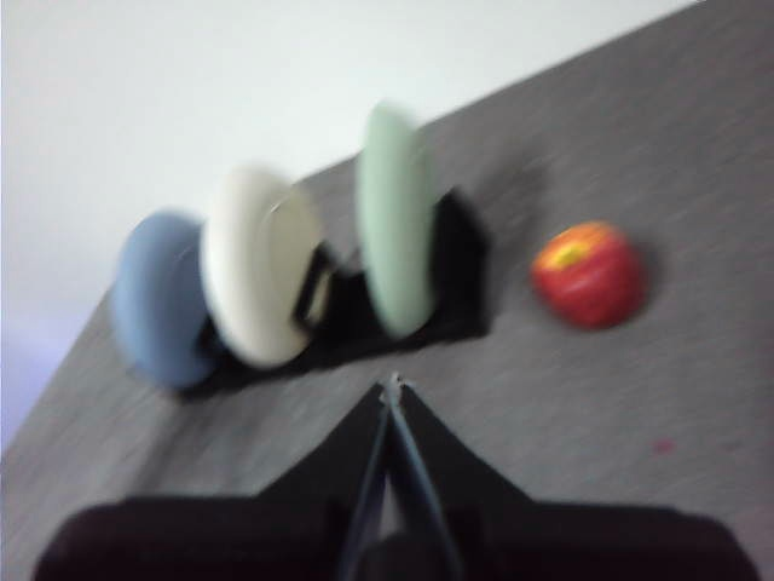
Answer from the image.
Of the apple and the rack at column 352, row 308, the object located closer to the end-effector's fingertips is the apple.
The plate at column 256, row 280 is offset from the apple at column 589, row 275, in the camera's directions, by 25.2 cm to the left, 0.2 cm down and 9.5 cm forward.
